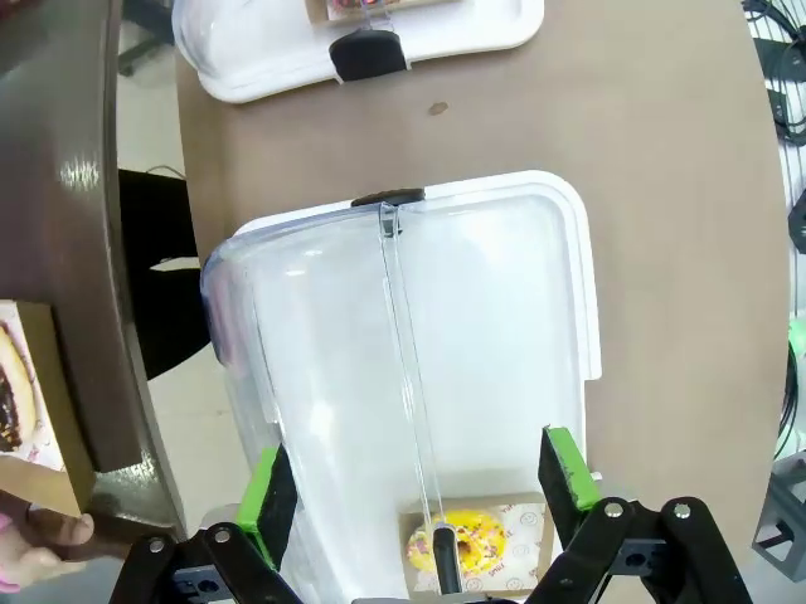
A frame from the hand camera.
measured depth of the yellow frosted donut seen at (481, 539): 392 mm
